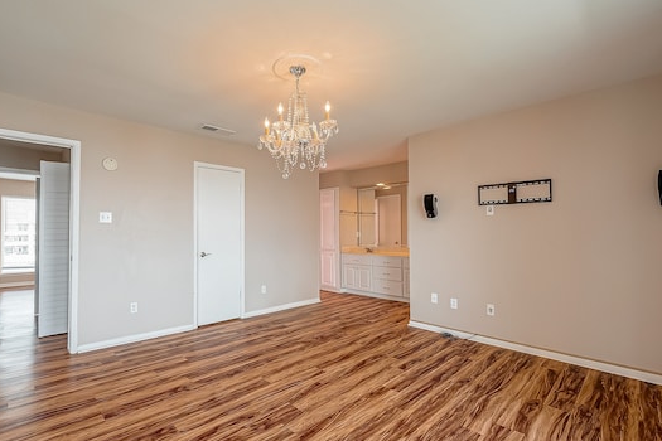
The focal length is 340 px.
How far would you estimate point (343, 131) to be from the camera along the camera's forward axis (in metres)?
4.36

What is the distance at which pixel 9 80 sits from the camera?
2.70 meters

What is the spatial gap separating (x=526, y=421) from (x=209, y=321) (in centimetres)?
362

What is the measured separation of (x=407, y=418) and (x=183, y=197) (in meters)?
3.51

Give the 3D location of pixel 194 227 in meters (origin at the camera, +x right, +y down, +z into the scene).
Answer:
(-1.81, 0.10, 4.33)

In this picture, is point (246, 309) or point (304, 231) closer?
point (246, 309)

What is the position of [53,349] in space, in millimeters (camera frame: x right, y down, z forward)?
(-3010, 1401, 3427)

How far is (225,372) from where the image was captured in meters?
2.95

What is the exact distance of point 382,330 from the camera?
432 cm

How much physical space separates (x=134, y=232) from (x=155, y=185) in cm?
61

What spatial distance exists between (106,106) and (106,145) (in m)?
0.47

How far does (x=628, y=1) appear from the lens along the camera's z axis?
2045 millimetres

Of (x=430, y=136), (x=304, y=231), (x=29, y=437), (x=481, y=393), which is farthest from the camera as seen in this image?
(x=304, y=231)

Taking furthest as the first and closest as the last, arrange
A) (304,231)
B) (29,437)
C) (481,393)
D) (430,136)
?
(304,231) > (430,136) > (481,393) > (29,437)

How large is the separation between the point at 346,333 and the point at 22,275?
7.95m

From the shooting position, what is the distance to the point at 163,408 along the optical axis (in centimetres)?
231

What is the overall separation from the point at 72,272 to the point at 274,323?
243 centimetres

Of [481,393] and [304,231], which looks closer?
[481,393]

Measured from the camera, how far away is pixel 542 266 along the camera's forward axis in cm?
355

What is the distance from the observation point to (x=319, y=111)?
11.7ft

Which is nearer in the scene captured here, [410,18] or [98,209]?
[410,18]

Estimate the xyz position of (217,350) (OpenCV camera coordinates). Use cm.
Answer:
(-122, 139, 349)

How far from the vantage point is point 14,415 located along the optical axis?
2161 mm
